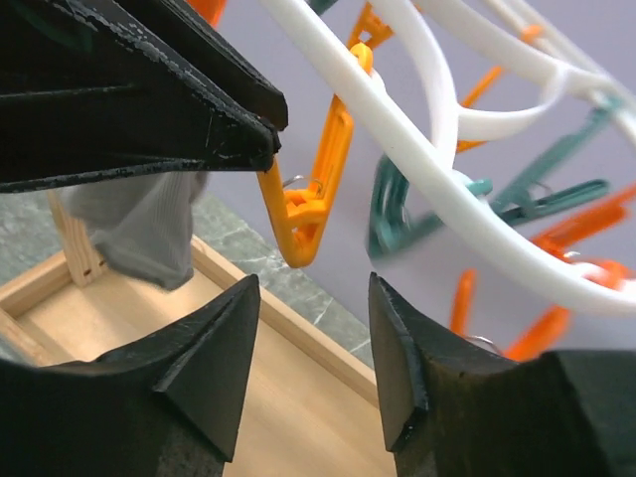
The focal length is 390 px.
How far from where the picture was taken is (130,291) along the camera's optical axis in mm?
525

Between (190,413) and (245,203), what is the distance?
0.592 m

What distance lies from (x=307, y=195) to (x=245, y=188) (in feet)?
1.733

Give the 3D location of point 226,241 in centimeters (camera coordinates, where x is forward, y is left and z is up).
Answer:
(63.2, 16.1, -0.9)

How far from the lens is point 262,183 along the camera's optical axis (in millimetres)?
117

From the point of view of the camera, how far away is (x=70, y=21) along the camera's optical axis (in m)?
0.080

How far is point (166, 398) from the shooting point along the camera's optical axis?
6.7 centimetres

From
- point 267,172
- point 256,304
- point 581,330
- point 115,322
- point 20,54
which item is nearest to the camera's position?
point 20,54

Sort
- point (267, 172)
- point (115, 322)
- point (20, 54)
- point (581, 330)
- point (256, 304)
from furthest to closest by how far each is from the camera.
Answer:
point (115, 322) > point (581, 330) > point (256, 304) > point (267, 172) > point (20, 54)

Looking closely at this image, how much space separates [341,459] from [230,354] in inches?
17.61

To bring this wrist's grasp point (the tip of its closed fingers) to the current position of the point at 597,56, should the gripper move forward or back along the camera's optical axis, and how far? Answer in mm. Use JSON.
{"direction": "forward", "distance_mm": 174}

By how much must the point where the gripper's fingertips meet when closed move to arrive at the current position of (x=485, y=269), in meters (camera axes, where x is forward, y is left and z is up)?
(0.303, -0.191, -0.020)

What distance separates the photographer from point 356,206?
20.53 inches

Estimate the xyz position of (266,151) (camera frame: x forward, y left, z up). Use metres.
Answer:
(0.105, 0.016, 0.023)

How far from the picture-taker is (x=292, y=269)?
0.642m

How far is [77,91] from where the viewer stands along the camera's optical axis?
0.089 m

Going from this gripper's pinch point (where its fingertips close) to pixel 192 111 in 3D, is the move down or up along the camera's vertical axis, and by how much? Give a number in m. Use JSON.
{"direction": "up", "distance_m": 0.049}

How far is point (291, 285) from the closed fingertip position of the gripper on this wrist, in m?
0.479

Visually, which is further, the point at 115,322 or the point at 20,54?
the point at 115,322

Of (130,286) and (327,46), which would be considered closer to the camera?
(327,46)

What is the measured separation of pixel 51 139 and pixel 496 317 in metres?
0.484

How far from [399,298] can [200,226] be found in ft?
1.854

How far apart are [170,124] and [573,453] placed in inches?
3.97

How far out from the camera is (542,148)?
366 mm

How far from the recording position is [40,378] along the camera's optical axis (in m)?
0.042

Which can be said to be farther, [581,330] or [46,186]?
[581,330]

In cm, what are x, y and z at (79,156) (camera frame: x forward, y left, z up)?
(10.1, 6.4, 2.1)
